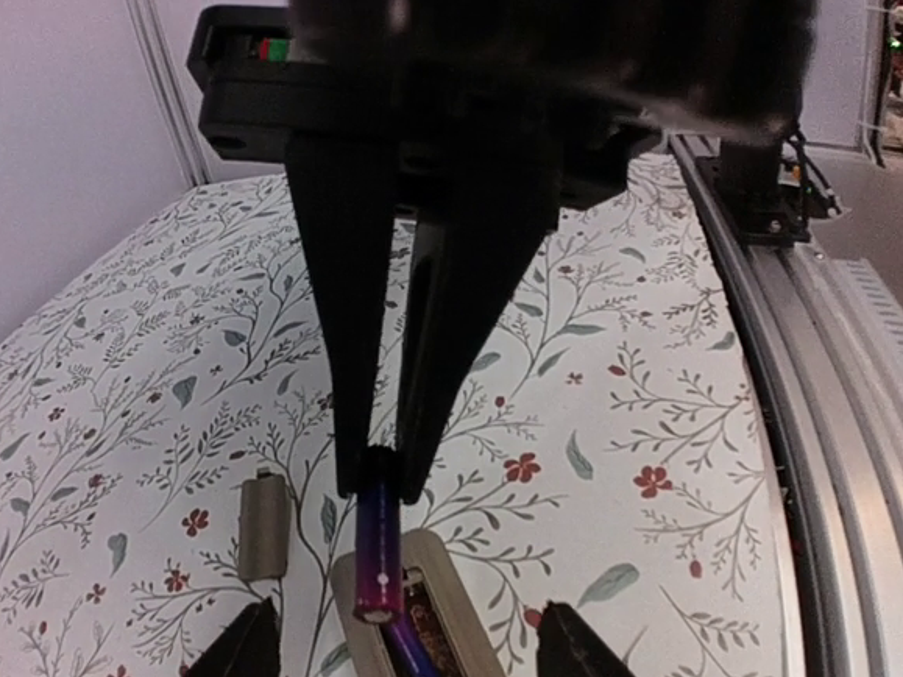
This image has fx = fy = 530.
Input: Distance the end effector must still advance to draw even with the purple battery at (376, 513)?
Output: Something like 2.5 centimetres.
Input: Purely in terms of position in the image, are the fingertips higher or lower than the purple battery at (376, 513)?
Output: The fingertips are lower in the image.
